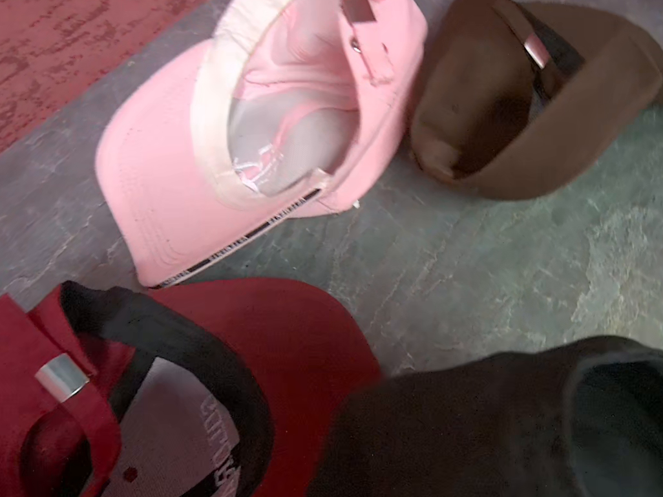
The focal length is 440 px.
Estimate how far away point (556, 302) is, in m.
0.293
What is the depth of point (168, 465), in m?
0.275
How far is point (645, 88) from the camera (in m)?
0.226
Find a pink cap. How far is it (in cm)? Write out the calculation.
Pixel: (259, 132)
Opposite edges: (189, 49), (346, 208)
Size in the image = sqrt((346 - 189)^2 + (208 - 49)^2) = 223 px
True size ≈ 17.0 cm
Depth = focal length * true size / size in the image = 440 * 17.0 / 223 = 33.5 cm
